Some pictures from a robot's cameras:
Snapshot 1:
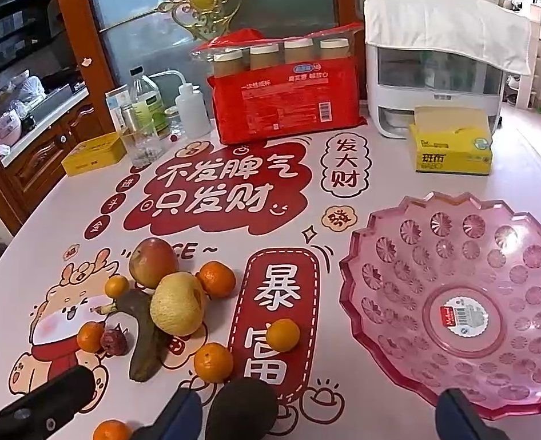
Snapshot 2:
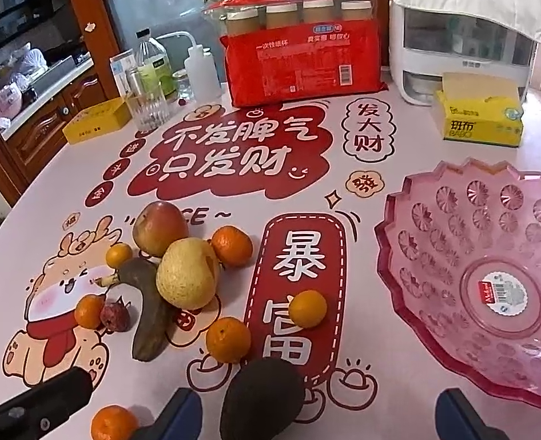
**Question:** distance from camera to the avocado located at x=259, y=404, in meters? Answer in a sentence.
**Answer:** In this image, the depth of the avocado located at x=259, y=404 is roughly 0.219 m.

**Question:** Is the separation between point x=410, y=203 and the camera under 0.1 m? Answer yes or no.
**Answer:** No

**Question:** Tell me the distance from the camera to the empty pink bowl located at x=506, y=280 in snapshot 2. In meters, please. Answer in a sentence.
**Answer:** The z-distance from the camera to the empty pink bowl located at x=506, y=280 in snapshot 2 is 0.297 m.

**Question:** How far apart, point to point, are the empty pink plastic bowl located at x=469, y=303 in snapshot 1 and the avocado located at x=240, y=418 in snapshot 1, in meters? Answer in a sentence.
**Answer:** The empty pink plastic bowl located at x=469, y=303 in snapshot 1 and the avocado located at x=240, y=418 in snapshot 1 sit about 0.275 m from each other.

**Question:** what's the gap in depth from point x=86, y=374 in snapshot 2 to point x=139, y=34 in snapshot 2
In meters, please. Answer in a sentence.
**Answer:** From the camera, point x=139, y=34 in snapshot 2 is more distant than point x=86, y=374 in snapshot 2 by 0.546 m.

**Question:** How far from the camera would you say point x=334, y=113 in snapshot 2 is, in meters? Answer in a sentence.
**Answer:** The depth of point x=334, y=113 in snapshot 2 is 0.598 m.

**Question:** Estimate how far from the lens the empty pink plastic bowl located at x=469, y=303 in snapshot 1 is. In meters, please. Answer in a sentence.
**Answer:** In camera coordinates, the empty pink plastic bowl located at x=469, y=303 in snapshot 1 has a depth of 0.336 m.

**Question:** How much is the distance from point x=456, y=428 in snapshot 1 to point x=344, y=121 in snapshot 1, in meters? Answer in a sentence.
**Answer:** The segment joining point x=456, y=428 in snapshot 1 and point x=344, y=121 in snapshot 1 has a length of 0.673 m.

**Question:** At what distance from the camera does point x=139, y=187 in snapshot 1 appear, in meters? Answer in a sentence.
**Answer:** Looking through the camera, point x=139, y=187 in snapshot 1 is about 0.680 m away.

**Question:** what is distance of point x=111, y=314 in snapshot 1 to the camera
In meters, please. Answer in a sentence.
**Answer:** In camera coordinates, point x=111, y=314 in snapshot 1 has a depth of 0.431 m.

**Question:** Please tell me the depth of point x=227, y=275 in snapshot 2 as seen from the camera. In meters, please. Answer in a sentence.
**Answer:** The distance from the camera to point x=227, y=275 in snapshot 2 comes out to 0.374 m.

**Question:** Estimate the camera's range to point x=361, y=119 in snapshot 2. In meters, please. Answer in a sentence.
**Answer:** Point x=361, y=119 in snapshot 2 is at a depth of 0.569 m.

